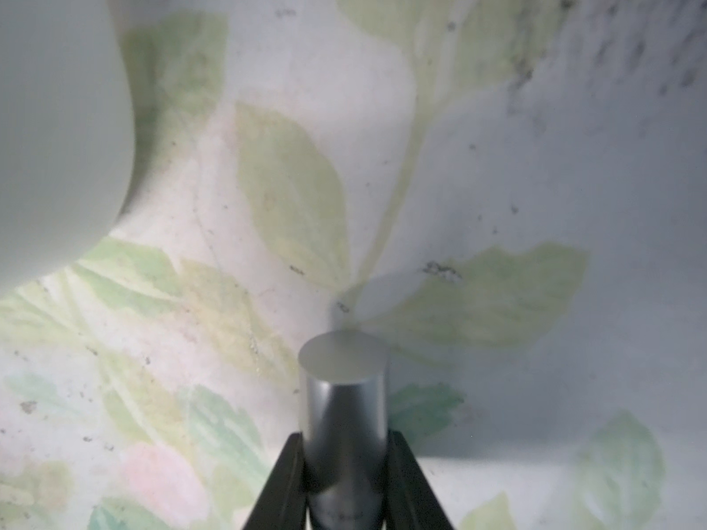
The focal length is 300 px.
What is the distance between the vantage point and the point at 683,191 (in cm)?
7.7

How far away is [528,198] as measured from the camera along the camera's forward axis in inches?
3.08

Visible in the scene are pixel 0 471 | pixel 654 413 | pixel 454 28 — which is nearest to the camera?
pixel 454 28

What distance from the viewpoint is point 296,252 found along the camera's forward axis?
0.084 metres

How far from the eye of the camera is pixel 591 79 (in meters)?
0.071

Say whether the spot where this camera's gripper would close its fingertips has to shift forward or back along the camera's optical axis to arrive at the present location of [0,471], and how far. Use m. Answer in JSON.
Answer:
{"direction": "forward", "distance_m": 0.021}

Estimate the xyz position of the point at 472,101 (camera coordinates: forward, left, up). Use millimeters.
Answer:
(73, -28, 36)

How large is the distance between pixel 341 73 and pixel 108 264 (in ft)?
0.279

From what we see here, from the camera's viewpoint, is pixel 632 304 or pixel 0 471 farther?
pixel 0 471

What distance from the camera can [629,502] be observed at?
3.97 inches

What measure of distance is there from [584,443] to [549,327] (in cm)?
4.1

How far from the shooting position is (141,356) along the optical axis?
0.317 feet

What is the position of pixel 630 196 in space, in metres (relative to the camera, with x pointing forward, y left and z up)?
(0.078, -0.068, 0.016)

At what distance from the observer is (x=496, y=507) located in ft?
0.342

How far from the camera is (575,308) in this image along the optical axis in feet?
0.280

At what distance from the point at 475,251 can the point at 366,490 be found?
0.207 feet

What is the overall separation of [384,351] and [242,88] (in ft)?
0.235

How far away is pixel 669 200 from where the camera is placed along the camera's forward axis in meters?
0.078

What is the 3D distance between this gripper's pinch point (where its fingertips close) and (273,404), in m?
0.025

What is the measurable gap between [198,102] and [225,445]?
105 mm

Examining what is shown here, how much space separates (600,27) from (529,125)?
2.1 centimetres

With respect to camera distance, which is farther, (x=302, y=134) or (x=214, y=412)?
(x=214, y=412)

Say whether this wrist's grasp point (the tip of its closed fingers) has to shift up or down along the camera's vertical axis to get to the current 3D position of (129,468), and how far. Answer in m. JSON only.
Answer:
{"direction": "down", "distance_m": 0.022}

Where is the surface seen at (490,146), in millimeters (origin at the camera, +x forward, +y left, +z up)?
(75, -33, 27)

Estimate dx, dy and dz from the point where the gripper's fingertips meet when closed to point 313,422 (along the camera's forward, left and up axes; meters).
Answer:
(-0.022, 0.005, 0.018)

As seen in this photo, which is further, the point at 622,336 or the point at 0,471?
the point at 0,471

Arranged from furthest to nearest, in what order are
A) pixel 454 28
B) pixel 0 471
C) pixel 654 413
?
1. pixel 0 471
2. pixel 654 413
3. pixel 454 28
